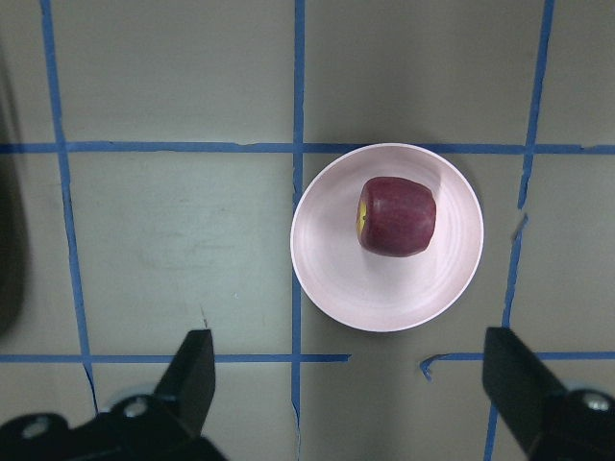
The physical width of the plate comes out to 0.197m.
Comparing how far the apple and the plate are from the camera, the farther is the plate.
